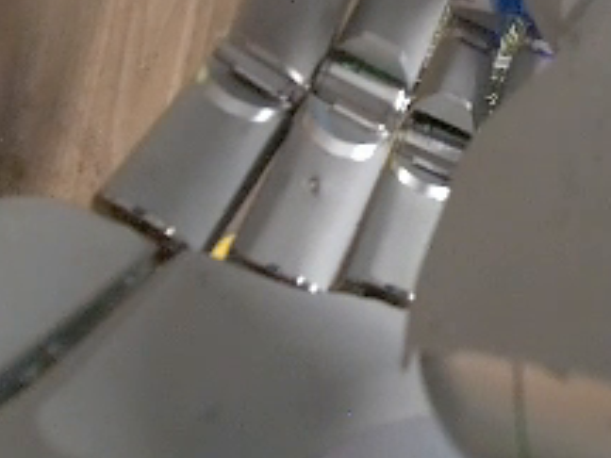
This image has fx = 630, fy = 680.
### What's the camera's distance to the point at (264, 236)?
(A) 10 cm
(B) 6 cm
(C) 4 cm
A

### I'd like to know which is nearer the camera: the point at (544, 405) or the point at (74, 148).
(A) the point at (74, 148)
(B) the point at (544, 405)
B

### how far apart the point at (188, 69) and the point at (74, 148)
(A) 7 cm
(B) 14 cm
A

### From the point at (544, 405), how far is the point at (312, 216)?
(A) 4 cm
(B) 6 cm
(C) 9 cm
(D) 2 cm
B

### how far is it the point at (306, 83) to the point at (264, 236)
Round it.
2 cm

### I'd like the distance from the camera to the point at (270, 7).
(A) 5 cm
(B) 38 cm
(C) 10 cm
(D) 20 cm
C

